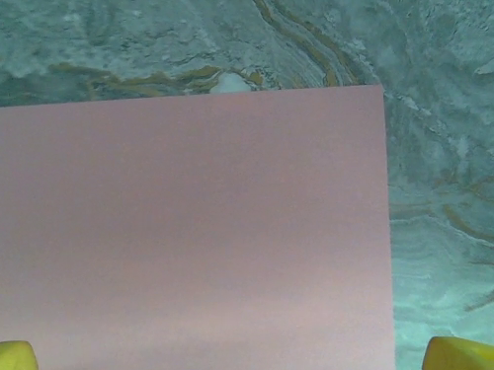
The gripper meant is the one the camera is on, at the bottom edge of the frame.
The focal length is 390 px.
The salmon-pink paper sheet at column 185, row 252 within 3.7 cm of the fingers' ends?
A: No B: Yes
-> A
